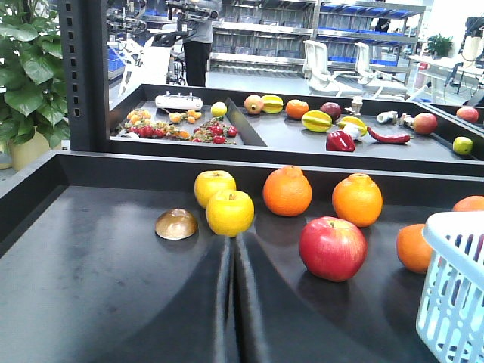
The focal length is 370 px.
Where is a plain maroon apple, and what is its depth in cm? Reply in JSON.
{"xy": [333, 246], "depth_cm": 52.7}
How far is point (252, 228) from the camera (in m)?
0.687
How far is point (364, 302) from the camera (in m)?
0.526
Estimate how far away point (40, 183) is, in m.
0.690
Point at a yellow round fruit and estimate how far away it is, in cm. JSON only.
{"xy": [229, 212], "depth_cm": 62.0}
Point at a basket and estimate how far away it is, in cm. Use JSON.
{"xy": [451, 310], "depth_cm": 40.5}
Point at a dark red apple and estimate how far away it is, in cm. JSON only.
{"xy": [331, 109], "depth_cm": 144.1}
